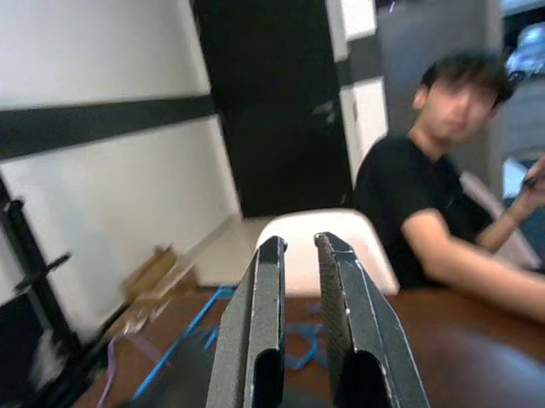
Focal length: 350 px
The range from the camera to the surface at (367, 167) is 0.831 meters.
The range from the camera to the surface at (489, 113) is 0.752 meters.
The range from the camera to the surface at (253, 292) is 0.080 meters.
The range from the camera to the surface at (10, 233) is 0.953 meters.
